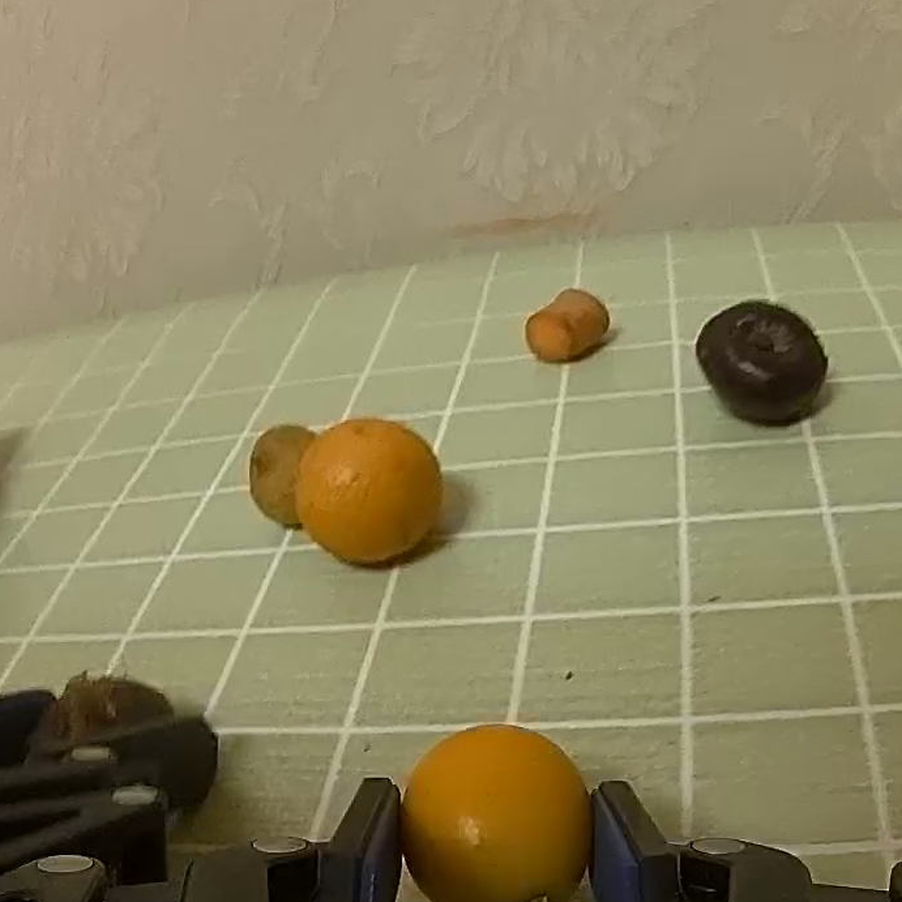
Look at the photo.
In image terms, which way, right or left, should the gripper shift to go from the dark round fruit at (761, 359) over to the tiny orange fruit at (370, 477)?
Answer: left
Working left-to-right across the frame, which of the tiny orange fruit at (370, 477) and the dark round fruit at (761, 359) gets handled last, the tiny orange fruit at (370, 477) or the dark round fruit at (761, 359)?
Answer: the dark round fruit
